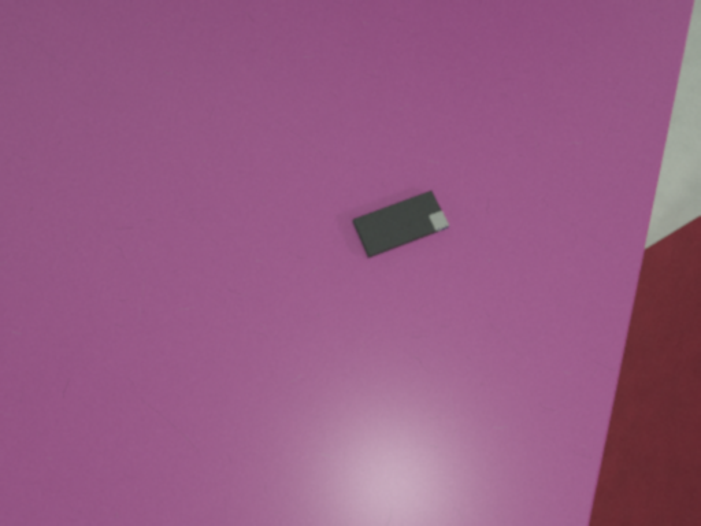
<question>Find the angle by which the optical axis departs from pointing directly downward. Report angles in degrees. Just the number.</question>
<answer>18</answer>
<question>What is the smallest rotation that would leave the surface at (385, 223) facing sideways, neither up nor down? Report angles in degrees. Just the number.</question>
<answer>90</answer>
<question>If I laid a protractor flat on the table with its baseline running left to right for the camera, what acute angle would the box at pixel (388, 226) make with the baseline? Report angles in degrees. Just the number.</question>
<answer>22</answer>
